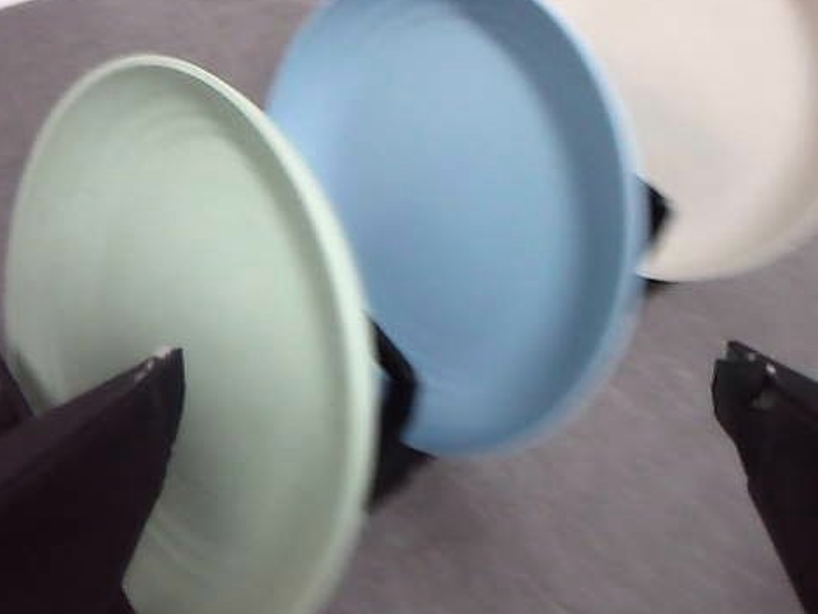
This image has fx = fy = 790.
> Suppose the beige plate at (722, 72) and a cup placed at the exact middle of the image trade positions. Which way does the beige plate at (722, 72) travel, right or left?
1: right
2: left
2
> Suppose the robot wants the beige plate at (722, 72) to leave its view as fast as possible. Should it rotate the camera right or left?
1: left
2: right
1
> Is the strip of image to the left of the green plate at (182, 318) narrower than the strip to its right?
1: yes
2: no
1
